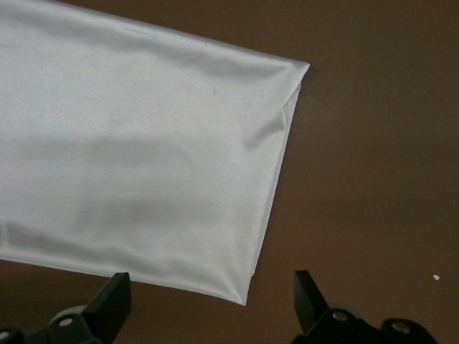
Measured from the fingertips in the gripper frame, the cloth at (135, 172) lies 11.9 centimetres left, 3.5 centimetres up and 22.7 centimetres forward.
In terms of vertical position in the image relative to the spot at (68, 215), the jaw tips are further down.
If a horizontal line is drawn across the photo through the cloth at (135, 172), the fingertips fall below it.
